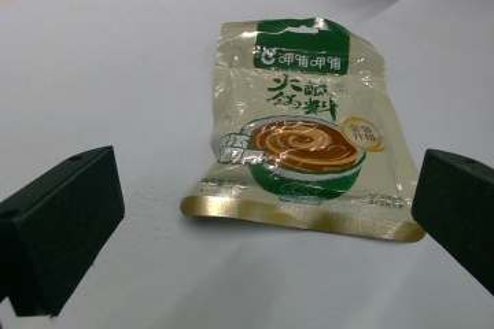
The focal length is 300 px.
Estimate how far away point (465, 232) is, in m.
0.072
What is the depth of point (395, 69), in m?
0.233
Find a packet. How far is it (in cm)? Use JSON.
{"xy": [314, 172], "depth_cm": 15.4}
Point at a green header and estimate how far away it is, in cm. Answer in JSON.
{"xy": [301, 44], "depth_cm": 23.0}
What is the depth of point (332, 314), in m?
0.126
